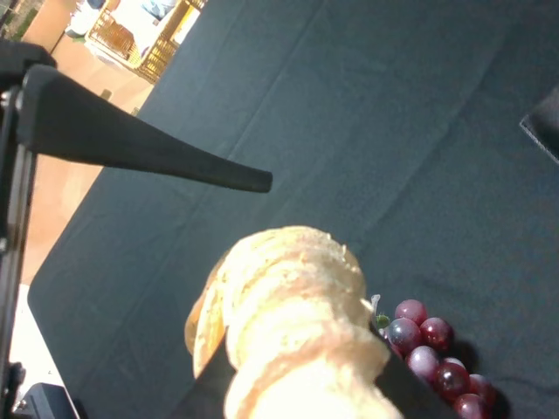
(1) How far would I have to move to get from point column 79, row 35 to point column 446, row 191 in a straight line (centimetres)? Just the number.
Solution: 150.0
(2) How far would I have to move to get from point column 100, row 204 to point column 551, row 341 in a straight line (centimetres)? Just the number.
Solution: 51.2
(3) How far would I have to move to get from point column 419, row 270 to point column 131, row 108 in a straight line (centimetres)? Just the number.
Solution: 219.1
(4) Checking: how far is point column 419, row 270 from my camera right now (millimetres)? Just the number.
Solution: 351
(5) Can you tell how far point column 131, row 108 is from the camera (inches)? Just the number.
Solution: 92.6
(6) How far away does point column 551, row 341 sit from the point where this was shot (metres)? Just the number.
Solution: 0.288
